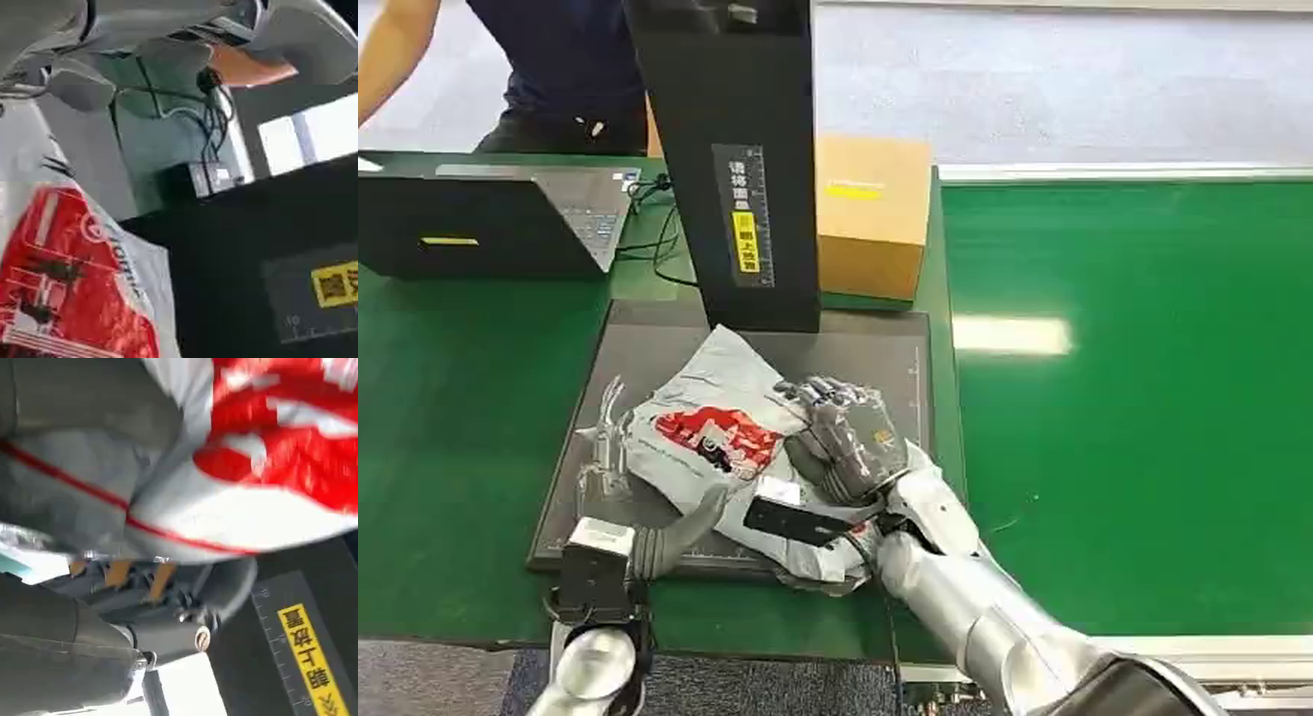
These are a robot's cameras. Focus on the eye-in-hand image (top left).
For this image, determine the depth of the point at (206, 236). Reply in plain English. In this image, the depth of the point at (206, 236) is roughly 41.3 cm.
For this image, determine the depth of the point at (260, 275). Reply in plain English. In this image, the depth of the point at (260, 275) is roughly 39.8 cm.
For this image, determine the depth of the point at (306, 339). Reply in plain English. In this image, the depth of the point at (306, 339) is roughly 38.7 cm.
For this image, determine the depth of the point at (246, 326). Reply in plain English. In this image, the depth of the point at (246, 326) is roughly 40.2 cm.
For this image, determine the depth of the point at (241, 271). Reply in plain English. In this image, the depth of the point at (241, 271) is roughly 40.3 cm.
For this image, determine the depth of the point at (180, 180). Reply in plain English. In this image, the depth of the point at (180, 180) is roughly 62.1 cm.
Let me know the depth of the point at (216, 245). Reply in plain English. In this image, the depth of the point at (216, 245) is roughly 41.1 cm.
